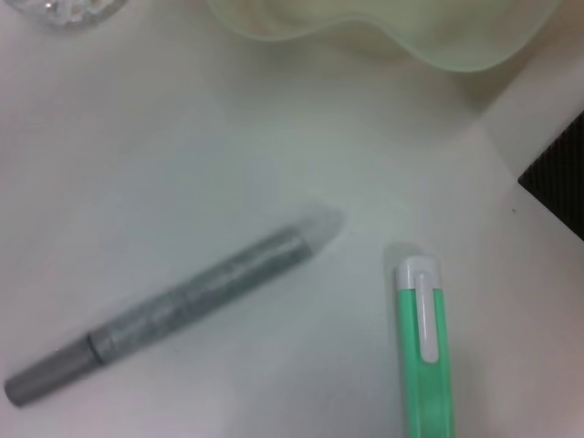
the grey glue stick span: 136 millimetres
the grey glue stick width (real): 15 millimetres
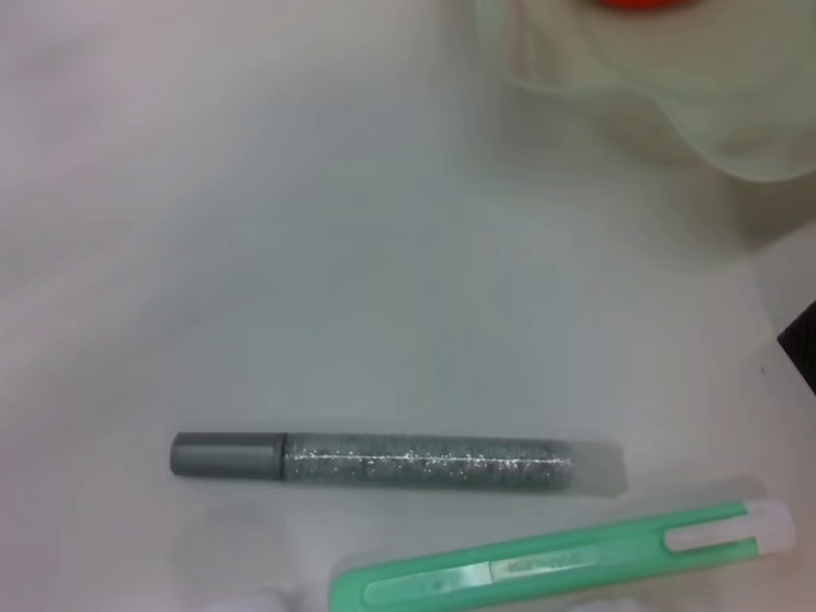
the glue span: 132 millimetres
the glue width (real): 15 millimetres
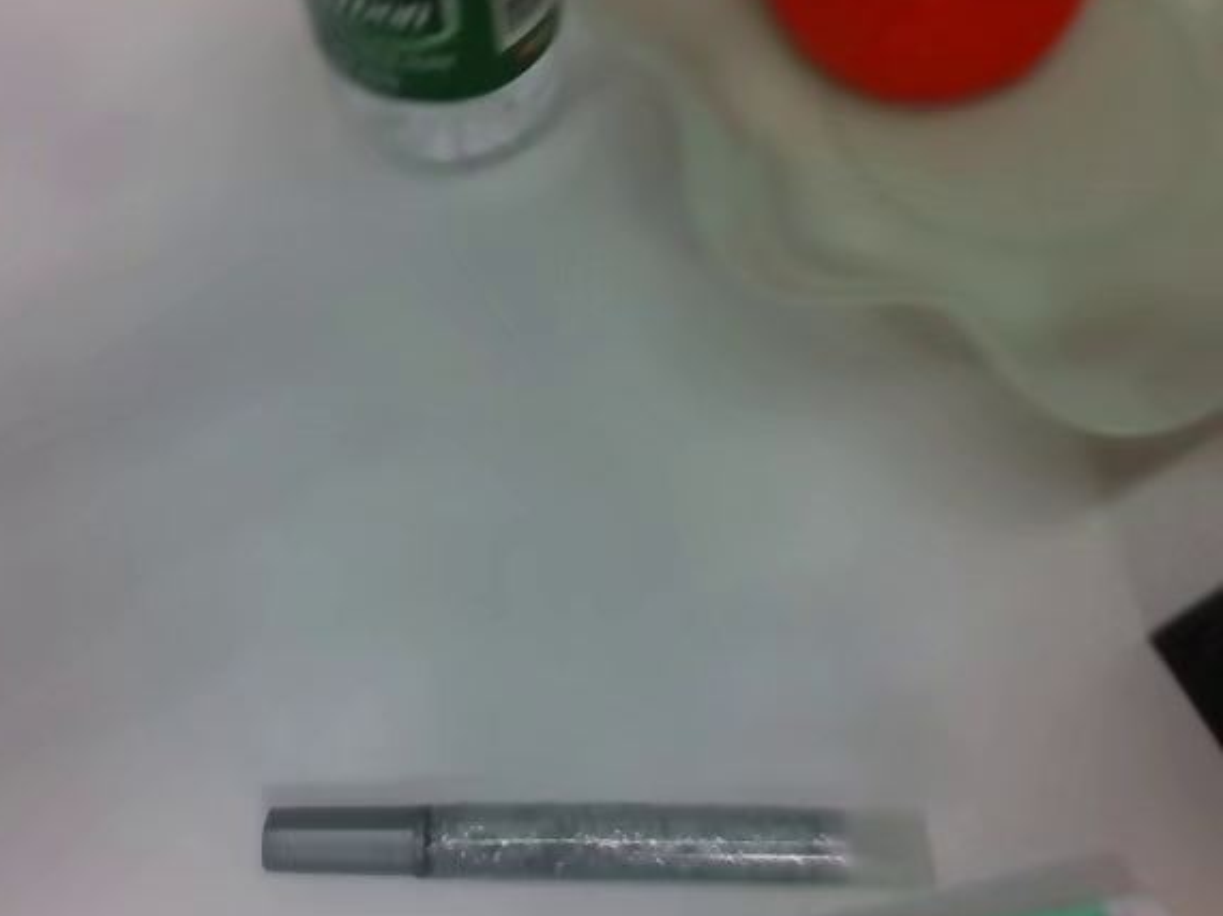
the glue stick span: 133 millimetres
the glue stick width (real): 15 millimetres
